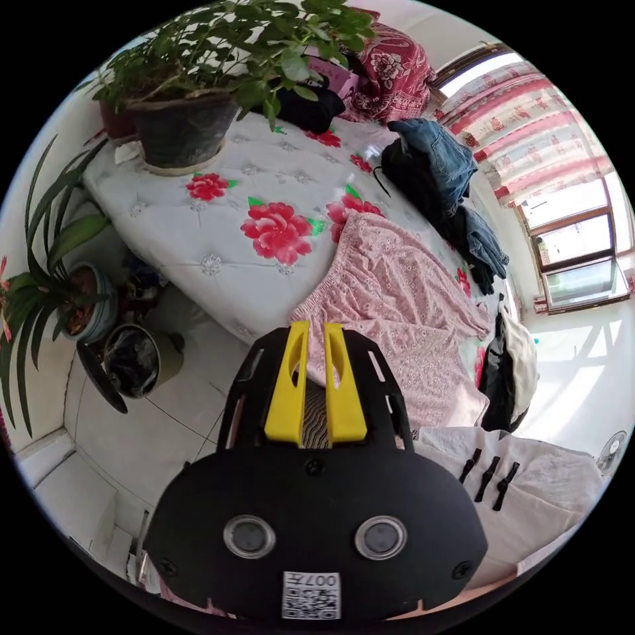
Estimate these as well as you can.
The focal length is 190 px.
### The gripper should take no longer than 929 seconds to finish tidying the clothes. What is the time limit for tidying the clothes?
The time limit is 929 seconds.

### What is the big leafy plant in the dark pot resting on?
The white floral-patterned cover

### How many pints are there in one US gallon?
8 pints

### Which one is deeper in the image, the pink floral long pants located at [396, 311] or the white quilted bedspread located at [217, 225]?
the pink floral long pants

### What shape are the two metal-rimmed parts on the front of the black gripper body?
Round

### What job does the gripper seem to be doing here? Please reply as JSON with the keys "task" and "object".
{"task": "handling or folding clothes", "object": "pink patterned garment"}

